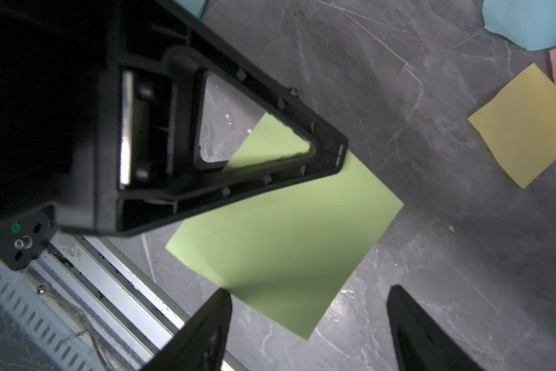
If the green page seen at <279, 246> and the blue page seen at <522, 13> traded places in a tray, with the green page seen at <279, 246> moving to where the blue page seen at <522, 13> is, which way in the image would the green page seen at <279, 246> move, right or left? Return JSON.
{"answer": "right"}
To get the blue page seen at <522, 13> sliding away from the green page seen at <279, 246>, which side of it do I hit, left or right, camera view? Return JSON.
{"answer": "left"}
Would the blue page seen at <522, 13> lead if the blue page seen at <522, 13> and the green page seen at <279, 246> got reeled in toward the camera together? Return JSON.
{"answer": "no"}
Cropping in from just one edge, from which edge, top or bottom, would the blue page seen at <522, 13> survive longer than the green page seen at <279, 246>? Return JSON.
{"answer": "bottom"}
